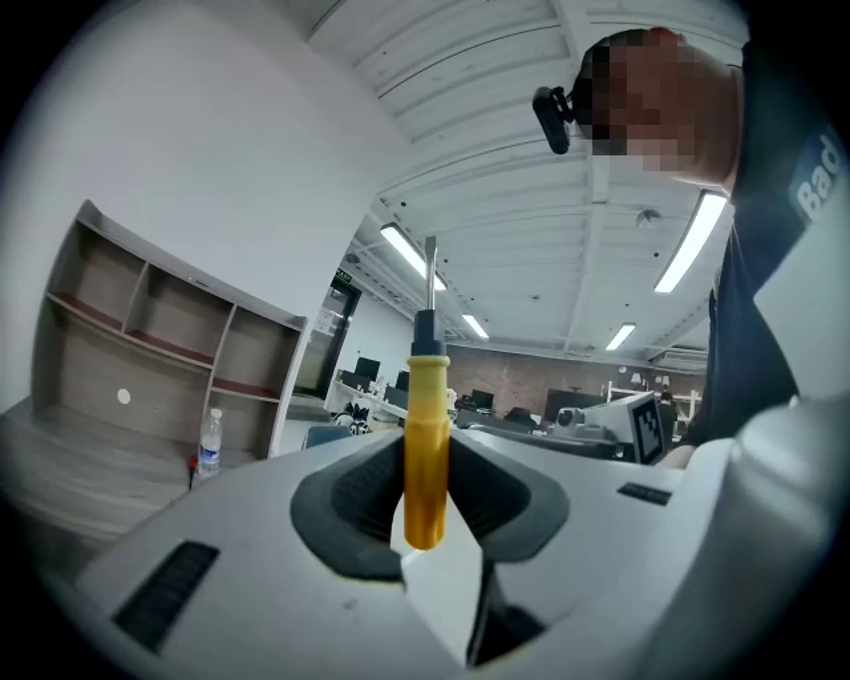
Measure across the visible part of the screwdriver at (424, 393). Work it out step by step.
Physical size ≈ 1.8 cm
Edges: (409, 393), (445, 393)
Size in the image = 445 - 409 = 36 px
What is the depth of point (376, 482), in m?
0.071
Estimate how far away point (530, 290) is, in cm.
284.4
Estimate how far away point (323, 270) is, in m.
0.848
